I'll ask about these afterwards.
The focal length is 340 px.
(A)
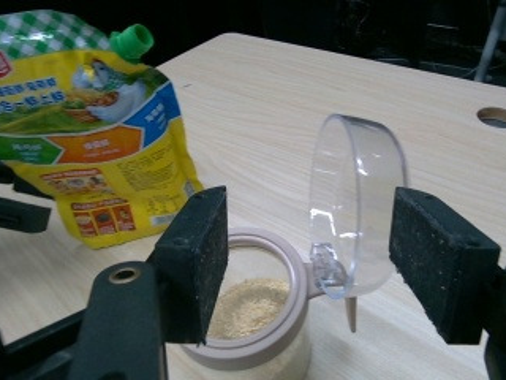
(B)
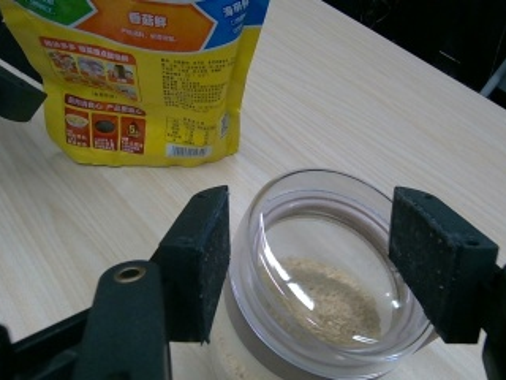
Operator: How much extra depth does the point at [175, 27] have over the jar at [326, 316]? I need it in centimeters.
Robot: 3.9
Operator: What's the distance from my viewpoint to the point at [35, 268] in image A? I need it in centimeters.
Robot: 34.2
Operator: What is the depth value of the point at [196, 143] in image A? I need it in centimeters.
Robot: 45.5
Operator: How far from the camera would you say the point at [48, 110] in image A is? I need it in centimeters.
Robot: 24.5
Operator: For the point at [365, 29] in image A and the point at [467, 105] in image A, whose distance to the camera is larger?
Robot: point at [365, 29] in image A
